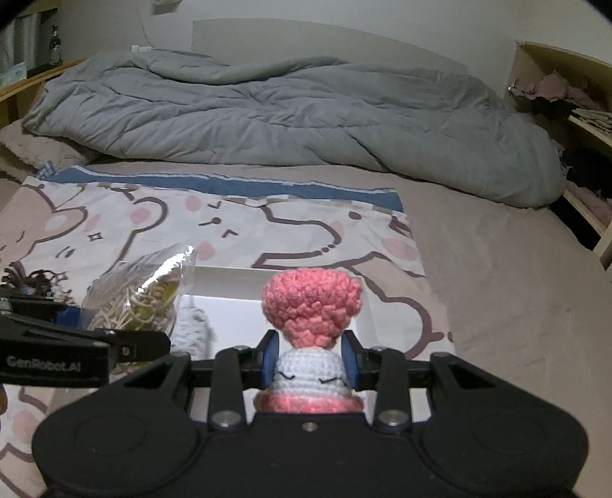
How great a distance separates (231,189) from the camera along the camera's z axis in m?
0.55

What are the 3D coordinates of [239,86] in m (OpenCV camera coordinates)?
(-0.244, -0.599, 0.792)

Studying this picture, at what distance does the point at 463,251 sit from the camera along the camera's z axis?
503 millimetres

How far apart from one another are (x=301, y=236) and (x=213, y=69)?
2.686 feet

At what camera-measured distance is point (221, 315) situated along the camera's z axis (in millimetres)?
329

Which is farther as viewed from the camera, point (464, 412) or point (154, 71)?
point (154, 71)

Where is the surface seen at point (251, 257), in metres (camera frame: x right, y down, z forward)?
(-0.090, -0.012, 0.414)

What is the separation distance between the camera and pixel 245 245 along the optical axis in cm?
43.2

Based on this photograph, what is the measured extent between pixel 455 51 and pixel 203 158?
3.679ft

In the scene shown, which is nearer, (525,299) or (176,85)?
(525,299)

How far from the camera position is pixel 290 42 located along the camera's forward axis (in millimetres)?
866

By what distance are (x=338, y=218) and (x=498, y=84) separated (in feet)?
3.93

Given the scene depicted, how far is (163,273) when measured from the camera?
0.542ft

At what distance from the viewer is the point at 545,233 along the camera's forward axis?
1.988 ft

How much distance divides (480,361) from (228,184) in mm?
562

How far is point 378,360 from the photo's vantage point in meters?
0.09

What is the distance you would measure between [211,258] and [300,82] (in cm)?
72.2

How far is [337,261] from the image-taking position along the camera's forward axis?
420mm

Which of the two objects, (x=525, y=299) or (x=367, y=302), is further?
(x=525, y=299)

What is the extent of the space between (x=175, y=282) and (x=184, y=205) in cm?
36.4

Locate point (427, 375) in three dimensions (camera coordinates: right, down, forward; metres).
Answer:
(0.038, 0.036, 0.084)

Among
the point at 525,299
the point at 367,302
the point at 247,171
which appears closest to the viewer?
the point at 367,302

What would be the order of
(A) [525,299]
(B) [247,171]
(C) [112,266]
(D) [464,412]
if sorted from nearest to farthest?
(D) [464,412], (C) [112,266], (A) [525,299], (B) [247,171]
